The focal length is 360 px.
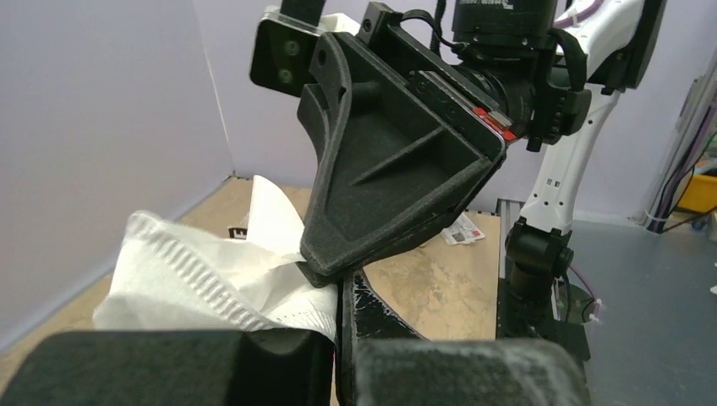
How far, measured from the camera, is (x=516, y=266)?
568mm

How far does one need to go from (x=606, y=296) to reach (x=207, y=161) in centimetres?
92.5

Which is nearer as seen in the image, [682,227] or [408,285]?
[408,285]

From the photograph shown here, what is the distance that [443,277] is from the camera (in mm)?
654

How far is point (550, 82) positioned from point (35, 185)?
740mm

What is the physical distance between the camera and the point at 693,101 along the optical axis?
618 mm

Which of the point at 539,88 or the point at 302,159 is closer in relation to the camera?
the point at 539,88

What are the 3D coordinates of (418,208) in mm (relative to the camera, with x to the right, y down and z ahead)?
(18, 1, 122)

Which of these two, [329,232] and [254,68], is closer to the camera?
[329,232]

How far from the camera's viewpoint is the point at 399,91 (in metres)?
0.154

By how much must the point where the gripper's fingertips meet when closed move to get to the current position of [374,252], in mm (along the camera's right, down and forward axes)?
(11, -10, -32)

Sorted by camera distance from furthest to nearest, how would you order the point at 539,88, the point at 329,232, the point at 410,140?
the point at 539,88 > the point at 410,140 > the point at 329,232

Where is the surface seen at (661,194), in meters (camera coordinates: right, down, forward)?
(0.584, -0.024, 0.704)

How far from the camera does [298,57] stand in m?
0.212

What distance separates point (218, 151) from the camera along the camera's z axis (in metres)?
0.985

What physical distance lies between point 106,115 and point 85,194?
153 millimetres

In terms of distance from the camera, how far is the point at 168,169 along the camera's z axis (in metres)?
0.833

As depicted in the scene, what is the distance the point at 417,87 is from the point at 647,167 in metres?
0.773

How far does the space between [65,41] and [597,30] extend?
0.755 meters

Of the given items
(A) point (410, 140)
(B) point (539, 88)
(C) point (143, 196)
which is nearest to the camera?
(A) point (410, 140)

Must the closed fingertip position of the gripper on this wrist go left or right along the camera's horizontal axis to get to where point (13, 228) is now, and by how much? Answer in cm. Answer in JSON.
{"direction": "left", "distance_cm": 53.9}

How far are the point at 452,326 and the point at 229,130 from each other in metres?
0.776

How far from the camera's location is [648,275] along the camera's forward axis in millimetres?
627

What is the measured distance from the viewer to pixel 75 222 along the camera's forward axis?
64.8 cm

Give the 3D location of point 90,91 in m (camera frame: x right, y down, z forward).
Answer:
(-0.487, -0.204, 0.639)

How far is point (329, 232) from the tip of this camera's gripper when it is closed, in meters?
0.044

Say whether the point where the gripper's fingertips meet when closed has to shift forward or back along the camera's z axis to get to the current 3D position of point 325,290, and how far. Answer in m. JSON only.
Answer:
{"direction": "back", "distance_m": 0.036}
